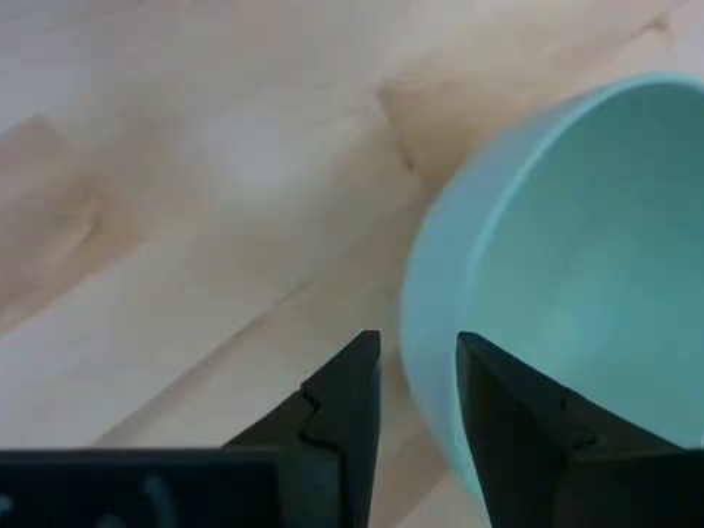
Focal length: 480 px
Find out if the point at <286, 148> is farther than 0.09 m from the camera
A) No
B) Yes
B
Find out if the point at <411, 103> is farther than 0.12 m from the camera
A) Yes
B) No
A
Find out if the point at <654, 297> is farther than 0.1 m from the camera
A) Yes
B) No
A
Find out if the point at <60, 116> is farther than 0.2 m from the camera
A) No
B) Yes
A
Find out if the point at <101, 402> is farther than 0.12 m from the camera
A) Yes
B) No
A
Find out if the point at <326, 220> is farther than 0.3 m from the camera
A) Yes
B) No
B
